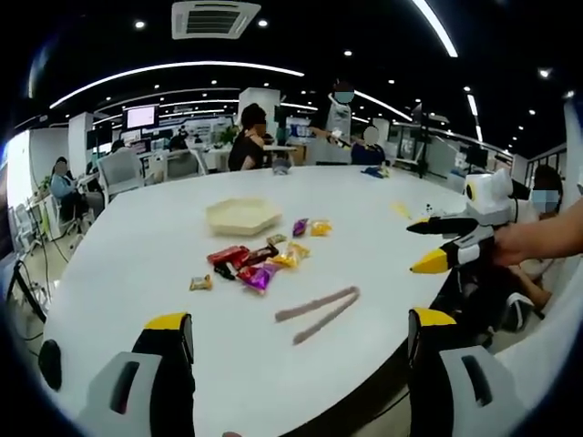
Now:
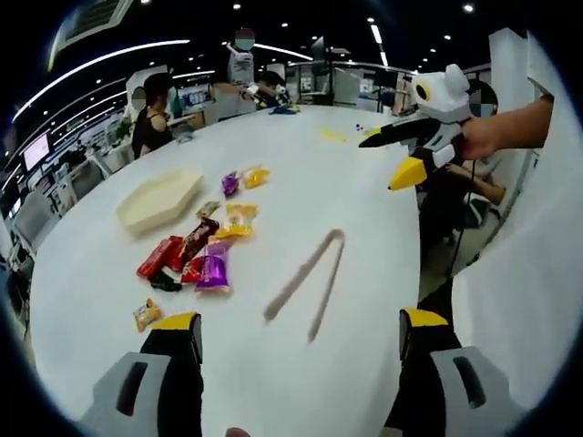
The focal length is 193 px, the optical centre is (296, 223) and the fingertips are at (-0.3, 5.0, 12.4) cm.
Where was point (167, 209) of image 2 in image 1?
[246, 227]
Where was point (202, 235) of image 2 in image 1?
[264, 254]
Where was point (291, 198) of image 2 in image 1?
[338, 254]
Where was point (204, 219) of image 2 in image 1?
[270, 245]
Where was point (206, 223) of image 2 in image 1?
[270, 248]
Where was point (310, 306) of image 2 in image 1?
[306, 325]
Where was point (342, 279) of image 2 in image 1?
[341, 321]
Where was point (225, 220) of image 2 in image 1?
[283, 252]
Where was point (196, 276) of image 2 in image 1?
[247, 276]
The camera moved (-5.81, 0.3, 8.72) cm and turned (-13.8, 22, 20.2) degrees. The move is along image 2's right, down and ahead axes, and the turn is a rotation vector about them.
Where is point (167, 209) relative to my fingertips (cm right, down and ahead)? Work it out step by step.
Match in image 1: (246, 227)
Lens distortion: too large to triangulate
Estimated depth ≈ 26.1 cm
Right of the camera ≈ -21.0 cm
Down from the camera ≈ -2.3 cm
Offset = (right, down, depth) - fingertips = (-21.0, -2.3, 26.1) - (-0.3, 5.0, 12.4) = (-20.7, -7.3, 13.7) cm
Between the fingers? no
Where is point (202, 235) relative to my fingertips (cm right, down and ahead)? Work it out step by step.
Match in image 1: (264, 254)
Lens distortion: too large to triangulate
Estimated depth ≈ 24.2 cm
Right of the camera ≈ -12.9 cm
Down from the camera ≈ 1.6 cm
Offset = (right, down, depth) - fingertips = (-12.9, 1.6, 24.2) - (-0.3, 5.0, 12.4) = (-12.6, -3.4, 11.8) cm
Between the fingers? no
